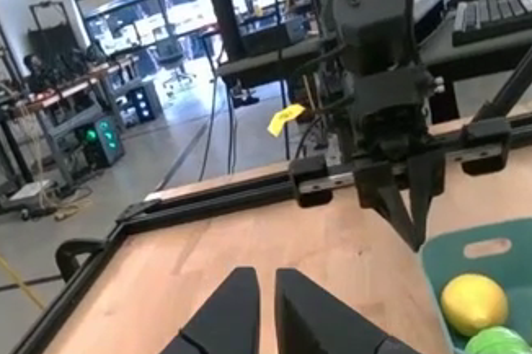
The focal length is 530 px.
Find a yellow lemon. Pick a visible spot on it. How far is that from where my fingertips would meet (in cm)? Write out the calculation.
Where the fingertips would meet: at (270, 296), depth ≈ 11.0 cm
Yellow lemon: at (472, 294), depth ≈ 35.4 cm
Ahead = object depth - fingertip depth = 35.4 - 11.0 = 24.4 cm
Right of the fingertips ≈ 15.9 cm
Down from the fingertips ≈ 4.2 cm
Distance = √(ahead² + right² + down²) = √(24.4² + 15.9² + 4.2²) = 29.4 cm
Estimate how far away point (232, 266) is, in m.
0.602
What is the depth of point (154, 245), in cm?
73.5
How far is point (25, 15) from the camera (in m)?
5.176
